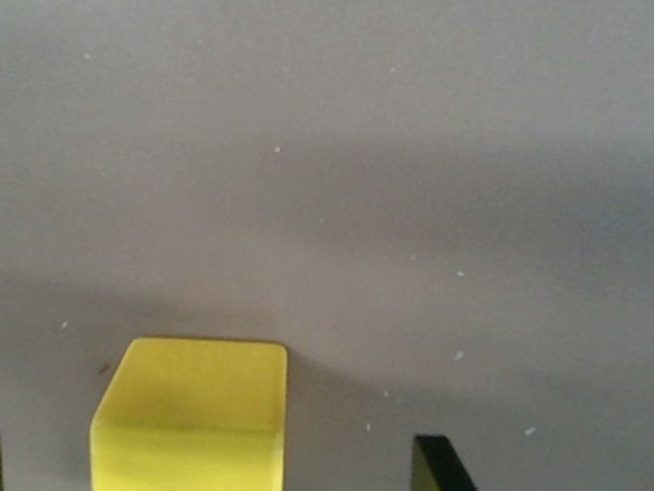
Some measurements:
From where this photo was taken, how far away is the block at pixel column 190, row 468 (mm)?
178 mm

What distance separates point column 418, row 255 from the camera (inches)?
8 in

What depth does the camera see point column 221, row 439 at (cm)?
18 cm

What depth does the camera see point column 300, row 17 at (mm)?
192 mm

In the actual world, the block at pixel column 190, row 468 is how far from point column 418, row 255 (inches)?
4 in

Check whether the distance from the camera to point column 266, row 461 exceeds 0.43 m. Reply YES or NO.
NO

